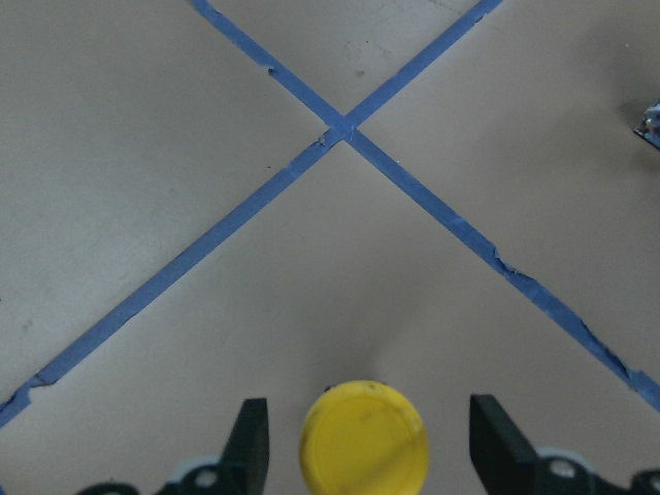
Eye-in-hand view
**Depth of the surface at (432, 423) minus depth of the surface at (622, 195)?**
approximately -0.033 m

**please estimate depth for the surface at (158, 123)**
approximately 0.274 m

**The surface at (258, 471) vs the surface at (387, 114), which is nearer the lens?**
the surface at (258, 471)

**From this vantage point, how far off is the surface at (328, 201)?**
approximately 0.253 m

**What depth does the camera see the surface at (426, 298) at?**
approximately 0.234 m

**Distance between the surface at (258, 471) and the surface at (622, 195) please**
approximately 0.224 m

